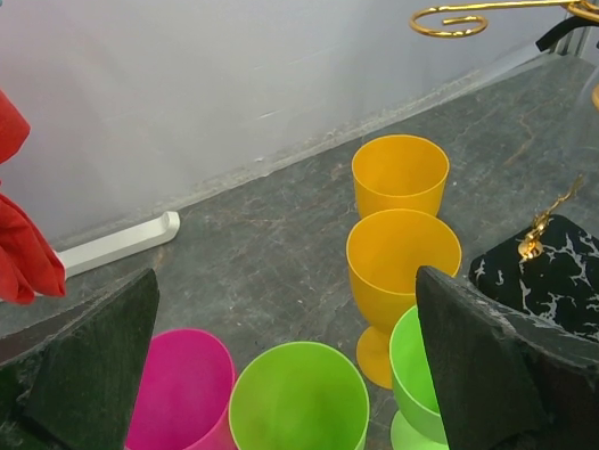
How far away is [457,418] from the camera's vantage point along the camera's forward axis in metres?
0.113

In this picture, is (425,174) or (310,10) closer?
(425,174)

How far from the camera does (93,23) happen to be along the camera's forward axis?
1.462 ft

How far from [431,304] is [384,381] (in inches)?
12.83

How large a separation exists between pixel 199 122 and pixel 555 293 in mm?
450

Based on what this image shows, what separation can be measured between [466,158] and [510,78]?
0.231 meters

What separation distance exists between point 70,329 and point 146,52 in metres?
0.463

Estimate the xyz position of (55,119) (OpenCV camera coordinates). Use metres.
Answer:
(-0.274, -0.119, 0.488)

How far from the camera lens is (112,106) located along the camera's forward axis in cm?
50.6

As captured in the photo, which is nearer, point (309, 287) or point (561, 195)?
point (309, 287)

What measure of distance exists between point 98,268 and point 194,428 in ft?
0.994

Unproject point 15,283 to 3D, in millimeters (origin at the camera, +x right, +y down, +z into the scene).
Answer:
(-199, 41, 306)

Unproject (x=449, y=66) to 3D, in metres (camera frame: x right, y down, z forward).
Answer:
(0.238, -0.252, 0.706)

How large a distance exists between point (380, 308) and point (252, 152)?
0.369m

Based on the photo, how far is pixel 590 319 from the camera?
42.9 centimetres

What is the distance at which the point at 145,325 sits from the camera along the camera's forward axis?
13.5 cm

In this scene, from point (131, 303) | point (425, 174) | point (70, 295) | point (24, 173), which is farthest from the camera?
point (70, 295)

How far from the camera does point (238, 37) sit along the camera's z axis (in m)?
0.518

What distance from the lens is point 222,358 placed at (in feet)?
0.993

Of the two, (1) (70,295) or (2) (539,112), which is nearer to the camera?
(1) (70,295)

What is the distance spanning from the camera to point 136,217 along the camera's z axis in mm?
614

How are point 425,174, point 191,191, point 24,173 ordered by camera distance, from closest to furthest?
point 425,174 < point 24,173 < point 191,191

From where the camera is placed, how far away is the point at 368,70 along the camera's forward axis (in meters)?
0.632
